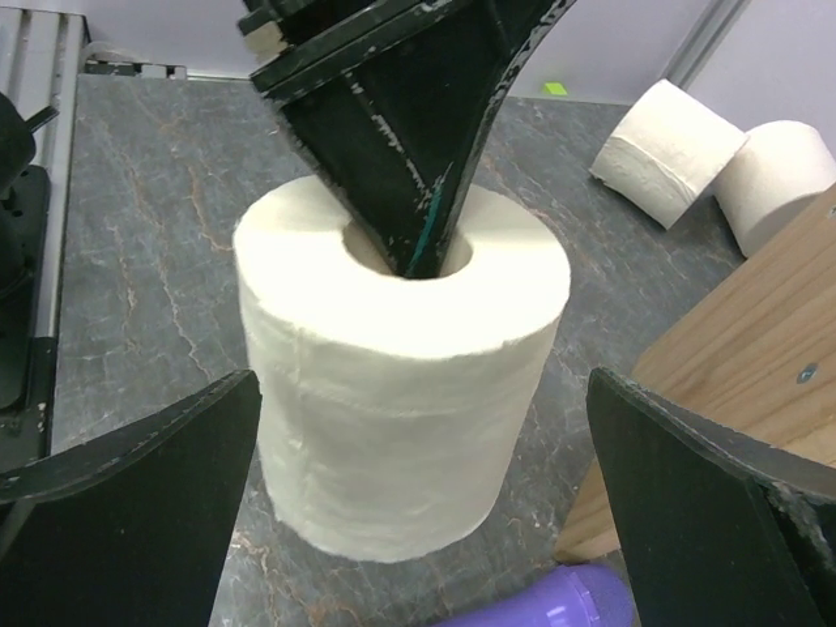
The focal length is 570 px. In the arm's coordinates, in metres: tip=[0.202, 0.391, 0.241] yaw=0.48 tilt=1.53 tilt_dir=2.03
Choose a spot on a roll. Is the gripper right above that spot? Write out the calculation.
Roll: pixel (400, 379)
Spot straight below the gripper: (424, 380)
Gap right in the image ≈ -0.008 m
Gap up in the image ≈ -0.005 m
Image right, in the arm's axes = (cos(yaw), sin(yaw)) = (cos(0.48), sin(0.48)) = (0.887, 0.462)
Image up, in the arm's axes = (-sin(yaw), cos(yaw)) = (-0.462, 0.887)
Move = gap right × image right + gap up × image up = -0.008 × (0.887, 0.462) + (-0.005) × (-0.462, 0.887) = (-0.005, -0.008) m
Goal = tip + move = (0.202, 0.391) + (-0.005, -0.008) = (0.197, 0.383) m
Length of the move = √((-0.005)² + (-0.008)²) = 0.009 m
Lined up (within 0.02 m)? 0.009 < 0.02, so yes
